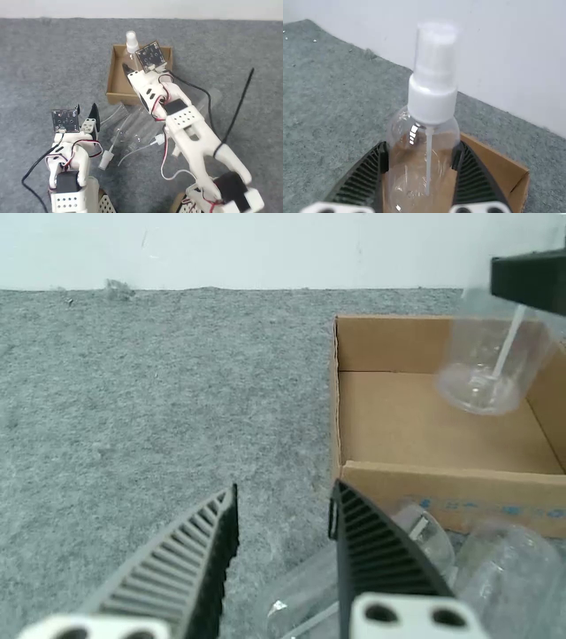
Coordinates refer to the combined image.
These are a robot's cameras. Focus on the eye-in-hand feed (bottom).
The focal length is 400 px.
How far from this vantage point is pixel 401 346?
1.222 feet

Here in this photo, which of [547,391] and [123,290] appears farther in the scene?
[123,290]

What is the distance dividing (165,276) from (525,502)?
0.504 metres

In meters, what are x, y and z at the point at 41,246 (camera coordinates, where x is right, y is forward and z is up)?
(-0.316, 0.523, 0.240)

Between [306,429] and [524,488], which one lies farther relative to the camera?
[306,429]

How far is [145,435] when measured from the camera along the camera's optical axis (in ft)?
1.159

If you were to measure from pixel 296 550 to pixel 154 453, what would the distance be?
0.484ft

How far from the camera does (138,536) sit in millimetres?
280

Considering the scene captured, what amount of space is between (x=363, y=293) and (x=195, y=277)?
22.8 cm

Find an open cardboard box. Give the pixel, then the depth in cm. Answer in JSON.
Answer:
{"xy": [425, 476], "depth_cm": 23.1}

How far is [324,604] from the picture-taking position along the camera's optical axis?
0.722ft

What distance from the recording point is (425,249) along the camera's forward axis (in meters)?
0.504

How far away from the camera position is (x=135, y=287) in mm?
557

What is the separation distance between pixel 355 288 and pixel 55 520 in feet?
1.423

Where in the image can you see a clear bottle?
(482, 369)

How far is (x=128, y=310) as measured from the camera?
0.505 meters

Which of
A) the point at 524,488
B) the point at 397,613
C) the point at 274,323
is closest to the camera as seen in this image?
the point at 397,613

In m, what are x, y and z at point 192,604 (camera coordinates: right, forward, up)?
(-0.018, 0.081, -0.035)

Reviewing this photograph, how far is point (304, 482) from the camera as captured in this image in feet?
1.020
